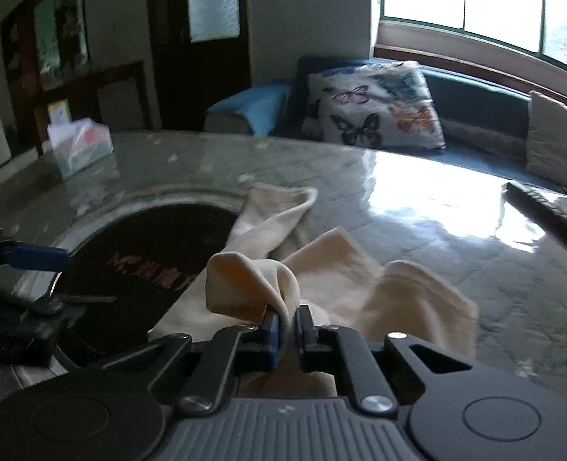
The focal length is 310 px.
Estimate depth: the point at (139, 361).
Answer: About 7.5cm from the camera.
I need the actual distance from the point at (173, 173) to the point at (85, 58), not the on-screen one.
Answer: It comes to 280.0cm.
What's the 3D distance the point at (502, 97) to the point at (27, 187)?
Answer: 201.6cm or so.
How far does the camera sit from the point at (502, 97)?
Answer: Somewhere near 128.2cm.
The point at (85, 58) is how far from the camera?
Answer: It's roughly 209.8cm from the lens.
